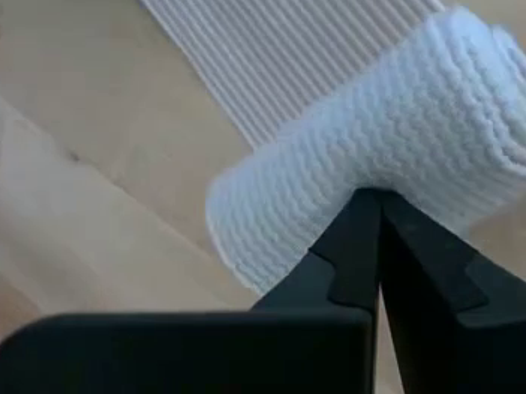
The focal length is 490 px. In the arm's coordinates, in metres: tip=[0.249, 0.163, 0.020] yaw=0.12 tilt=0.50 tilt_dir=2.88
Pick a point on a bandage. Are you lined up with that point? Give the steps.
Bandage: pixel (423, 134)
Going straight down, the gripper lands at: (420, 175)
Offset right in the image ≈ 0.008 m
Offset up in the image ≈ 0.018 m
Image right, in the arm's axes = (cos(yaw), sin(yaw)) = (cos(0.12), sin(0.12)) = (0.993, 0.120)
Image up, in the arm's axes = (-sin(yaw), cos(yaw)) = (-0.120, 0.993)
Move = offset right × image right + offset up × image up = 0.008 × (0.993, 0.120) + 0.018 × (-0.120, 0.993) = (0.006, 0.019) m
Target = tip + move = (0.249, 0.163) + (0.006, 0.019) = (0.255, 0.182) m
Distance to move = √(0.006² + 0.019²) = 0.01992 m
Lined up (within 0.02 m)? 0.01992 < 0.02, so yes
